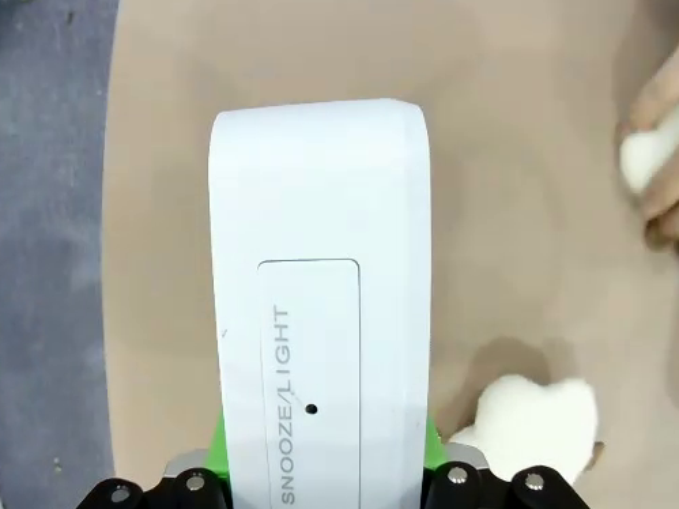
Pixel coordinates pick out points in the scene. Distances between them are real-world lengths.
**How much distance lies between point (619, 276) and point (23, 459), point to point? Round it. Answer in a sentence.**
The real-world distance between point (619, 276) and point (23, 459) is approximately 156 cm.

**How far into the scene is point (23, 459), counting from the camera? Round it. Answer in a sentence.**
Point (23, 459) appears at a camera distance of 118 cm.

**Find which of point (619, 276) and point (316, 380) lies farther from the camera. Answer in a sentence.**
Of the two, point (619, 276) and point (316, 380), the farther is point (619, 276).

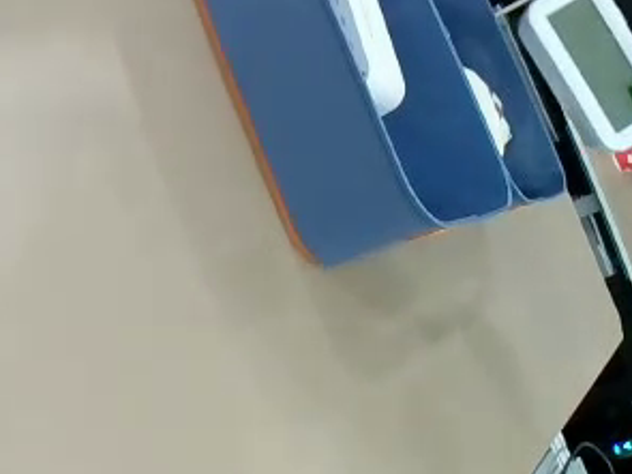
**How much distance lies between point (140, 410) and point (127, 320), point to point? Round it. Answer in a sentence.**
The real-world distance between point (140, 410) and point (127, 320) is approximately 5 cm.

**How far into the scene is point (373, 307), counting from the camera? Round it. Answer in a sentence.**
Point (373, 307) appears at a camera distance of 57 cm.

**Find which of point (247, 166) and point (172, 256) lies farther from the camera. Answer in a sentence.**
Of the two, point (247, 166) and point (172, 256), the farther is point (247, 166).

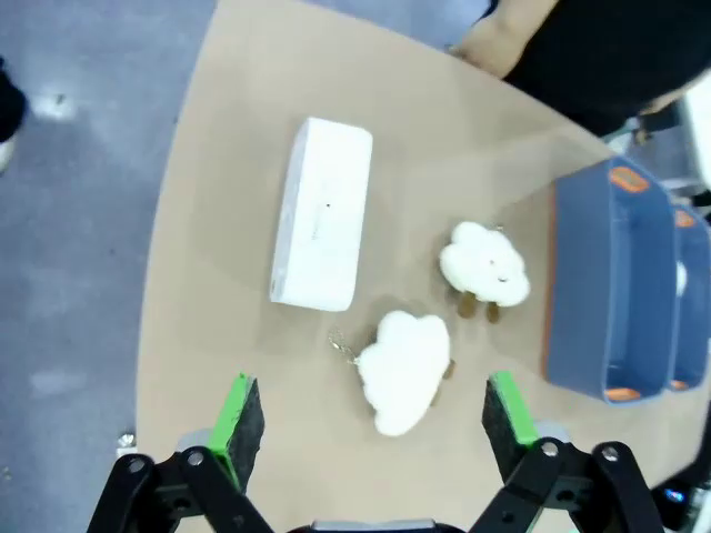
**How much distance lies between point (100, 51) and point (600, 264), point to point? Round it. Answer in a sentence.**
The real-world distance between point (100, 51) and point (600, 264) is approximately 149 cm.

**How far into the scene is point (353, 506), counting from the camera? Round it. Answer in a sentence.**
Point (353, 506) appears at a camera distance of 34 cm.

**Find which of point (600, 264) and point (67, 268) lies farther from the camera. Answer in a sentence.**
Of the two, point (600, 264) and point (67, 268), the farther is point (67, 268).

